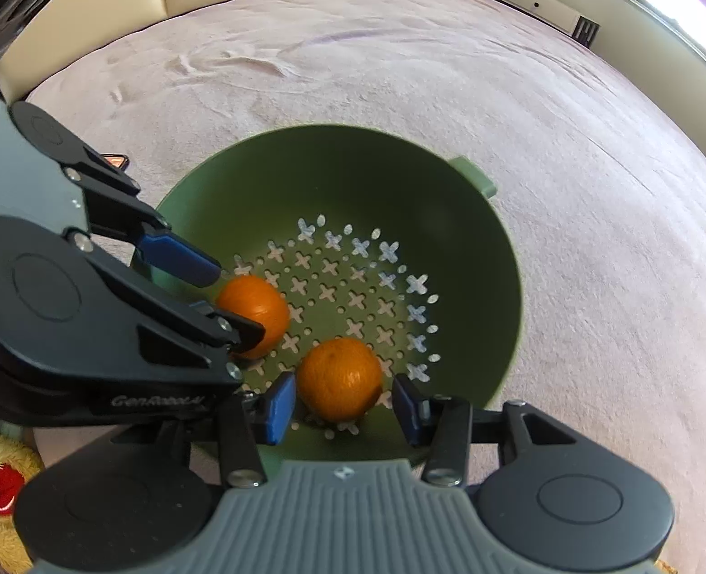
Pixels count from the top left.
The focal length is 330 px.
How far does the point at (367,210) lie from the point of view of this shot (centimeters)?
24.1 cm
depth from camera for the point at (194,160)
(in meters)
0.284 m
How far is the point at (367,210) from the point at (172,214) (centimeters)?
13.4 cm
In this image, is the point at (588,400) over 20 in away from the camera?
no
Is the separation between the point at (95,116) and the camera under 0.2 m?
no
